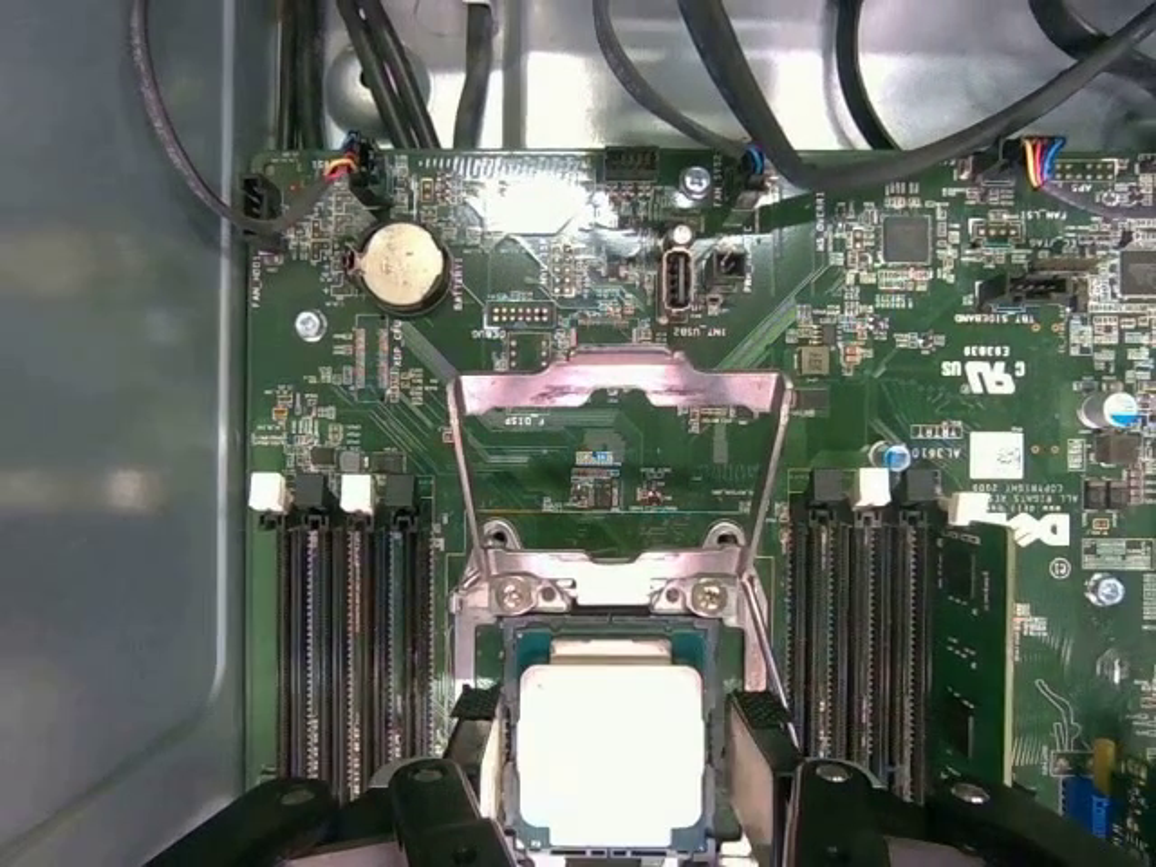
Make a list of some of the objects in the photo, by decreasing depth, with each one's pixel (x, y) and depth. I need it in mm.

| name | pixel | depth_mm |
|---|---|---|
| black cable | [309, 53] | 192 |
| black cable | [483, 37] | 191 |
| black cable | [286, 138] | 189 |
| black cable | [383, 94] | 186 |
| black cable | [383, 37] | 185 |
| black cable | [873, 129] | 179 |
| silver screw | [309, 326] | 176 |
| silver screw | [696, 183] | 175 |
| green motherboard | [965, 481] | 175 |
| silver screw | [1106, 589] | 173 |
| metal CPU socket bracket | [717, 580] | 170 |
| silver screw | [707, 596] | 170 |
| black cable | [941, 154] | 168 |
| silver cylindrical capacitor | [1099, 410] | 168 |
| black USB port | [676, 264] | 166 |
| black cable | [645, 94] | 128 |
| silver screw | [837, 773] | 102 |
| silver screw | [970, 793] | 99 |

